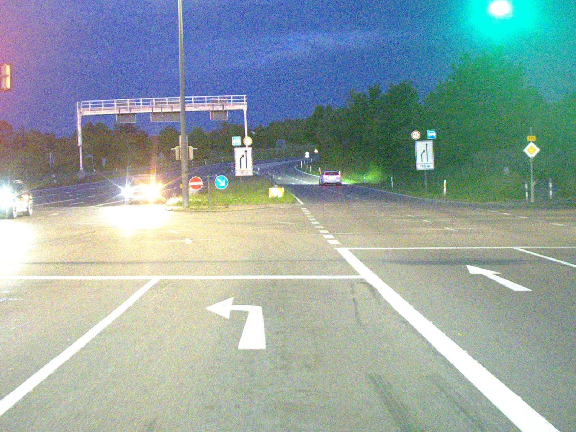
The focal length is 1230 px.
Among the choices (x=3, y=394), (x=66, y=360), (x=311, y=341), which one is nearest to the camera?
(x=3, y=394)

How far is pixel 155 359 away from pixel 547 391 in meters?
3.51

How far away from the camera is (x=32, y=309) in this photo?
15.1 m

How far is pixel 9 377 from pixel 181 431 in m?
2.64

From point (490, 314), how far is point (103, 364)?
5601mm

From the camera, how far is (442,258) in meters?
24.1

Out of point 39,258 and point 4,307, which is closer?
point 4,307

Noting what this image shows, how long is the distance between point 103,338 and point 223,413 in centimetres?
411

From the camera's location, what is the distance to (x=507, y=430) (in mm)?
7817

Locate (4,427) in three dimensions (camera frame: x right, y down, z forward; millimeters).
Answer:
(-1825, 1348, 7906)

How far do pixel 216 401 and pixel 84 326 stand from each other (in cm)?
499

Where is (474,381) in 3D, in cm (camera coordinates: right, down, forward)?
(146, 128, 967)

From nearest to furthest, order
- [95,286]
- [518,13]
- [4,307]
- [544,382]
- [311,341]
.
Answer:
[544,382], [311,341], [4,307], [95,286], [518,13]

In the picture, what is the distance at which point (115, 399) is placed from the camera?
901 cm

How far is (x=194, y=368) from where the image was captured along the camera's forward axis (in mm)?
10247

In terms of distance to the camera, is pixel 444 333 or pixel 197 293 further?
pixel 197 293

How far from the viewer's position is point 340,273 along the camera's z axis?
2055 cm

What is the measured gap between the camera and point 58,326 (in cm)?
1341

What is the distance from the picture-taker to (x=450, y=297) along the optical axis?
54.4ft

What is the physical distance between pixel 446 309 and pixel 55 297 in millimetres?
5297

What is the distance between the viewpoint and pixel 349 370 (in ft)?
33.4

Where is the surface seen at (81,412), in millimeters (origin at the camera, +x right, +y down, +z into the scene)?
(-1403, 1332, 8378)
